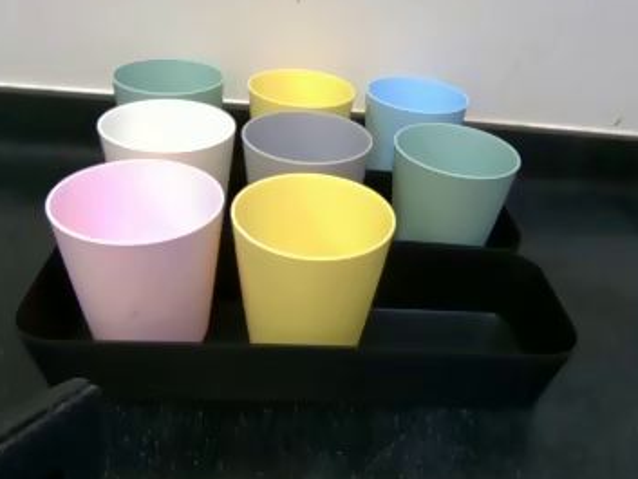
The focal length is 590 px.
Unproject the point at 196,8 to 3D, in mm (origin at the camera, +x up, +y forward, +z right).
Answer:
(167, 429, -88)

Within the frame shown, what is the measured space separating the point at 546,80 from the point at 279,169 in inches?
10.71

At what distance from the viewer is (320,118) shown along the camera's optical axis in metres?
0.349

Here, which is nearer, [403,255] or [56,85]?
[403,255]

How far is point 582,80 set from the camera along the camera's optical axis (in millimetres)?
464

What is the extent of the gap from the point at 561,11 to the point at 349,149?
0.225m

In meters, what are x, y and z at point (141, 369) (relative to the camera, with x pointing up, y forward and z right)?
(-0.058, 0.265, -0.078)

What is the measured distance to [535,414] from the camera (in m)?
0.284

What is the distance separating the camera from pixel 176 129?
0.347m

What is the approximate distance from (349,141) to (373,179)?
1.67 inches

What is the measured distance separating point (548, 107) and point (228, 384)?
0.354 m

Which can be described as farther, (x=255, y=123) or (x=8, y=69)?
(x=8, y=69)

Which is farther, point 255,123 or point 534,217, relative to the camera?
point 534,217

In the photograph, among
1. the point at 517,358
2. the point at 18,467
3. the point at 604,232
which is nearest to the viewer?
the point at 18,467

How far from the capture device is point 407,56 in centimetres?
45.1

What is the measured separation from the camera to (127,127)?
339 mm

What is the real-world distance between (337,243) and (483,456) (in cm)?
12.2

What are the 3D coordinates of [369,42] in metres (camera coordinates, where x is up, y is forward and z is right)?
(0.149, 0.444, 0.039)

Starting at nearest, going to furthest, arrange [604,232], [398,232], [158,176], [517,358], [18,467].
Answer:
[18,467] < [517,358] < [158,176] < [398,232] < [604,232]

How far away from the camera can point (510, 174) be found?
0.317 m

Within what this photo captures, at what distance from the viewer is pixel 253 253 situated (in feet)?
0.792

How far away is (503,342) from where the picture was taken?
1.075ft

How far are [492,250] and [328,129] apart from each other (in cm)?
11.9
